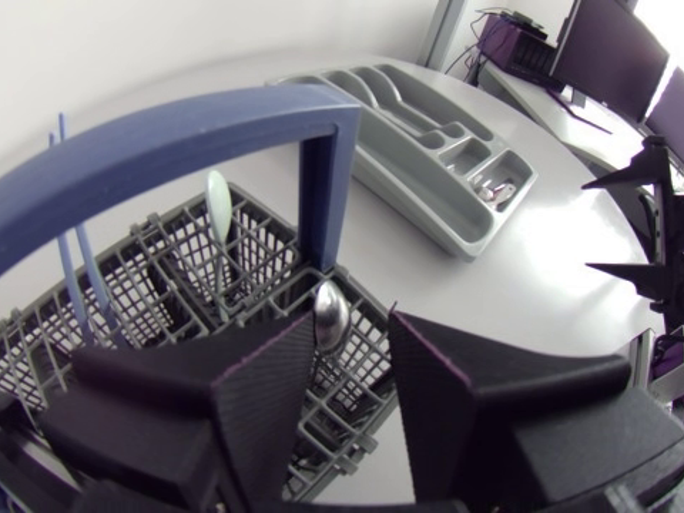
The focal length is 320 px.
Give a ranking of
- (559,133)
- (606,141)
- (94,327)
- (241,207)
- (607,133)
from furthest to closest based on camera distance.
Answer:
(607,133), (606,141), (559,133), (241,207), (94,327)

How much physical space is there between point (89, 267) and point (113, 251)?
3.1cm

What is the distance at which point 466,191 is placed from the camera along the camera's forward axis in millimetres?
358

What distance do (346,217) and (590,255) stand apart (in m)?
0.40

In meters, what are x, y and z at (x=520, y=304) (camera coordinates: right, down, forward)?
(0.198, 0.057, 0.320)

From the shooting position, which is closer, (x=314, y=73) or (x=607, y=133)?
(x=314, y=73)

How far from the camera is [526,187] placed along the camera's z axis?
1.340 ft

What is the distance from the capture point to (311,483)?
0.10 meters

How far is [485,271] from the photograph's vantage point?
1.110 ft

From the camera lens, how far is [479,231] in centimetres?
35.5

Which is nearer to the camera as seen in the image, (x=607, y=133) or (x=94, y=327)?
(x=94, y=327)

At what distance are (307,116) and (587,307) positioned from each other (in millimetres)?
438

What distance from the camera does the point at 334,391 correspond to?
12.1cm

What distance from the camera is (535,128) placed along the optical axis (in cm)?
66.7

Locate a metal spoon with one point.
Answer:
(331, 314)

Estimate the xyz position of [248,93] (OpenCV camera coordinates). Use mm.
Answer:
(-22, -38, 67)

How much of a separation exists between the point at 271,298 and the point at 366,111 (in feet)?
1.13

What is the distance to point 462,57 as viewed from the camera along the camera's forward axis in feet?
3.72

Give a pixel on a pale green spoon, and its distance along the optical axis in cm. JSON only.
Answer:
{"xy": [218, 201], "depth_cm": 13.7}
